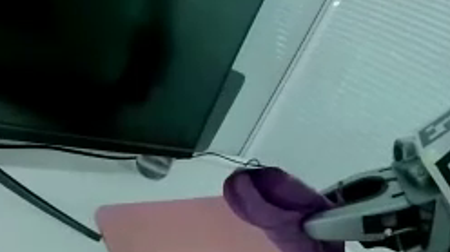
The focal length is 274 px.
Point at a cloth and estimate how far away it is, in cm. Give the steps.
Location: (272, 202)
Edges: (270, 240), (315, 190)
Span in the image = sqrt((315 - 270)^2 + (240 - 190)^2) = 67 px
Real span: about 6.9 cm
Depth = focal length * real span / span in the image = 274 * 6.9 / 67 = 28.2 cm
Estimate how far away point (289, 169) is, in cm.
86.3
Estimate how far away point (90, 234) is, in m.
0.326
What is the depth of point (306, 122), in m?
0.846
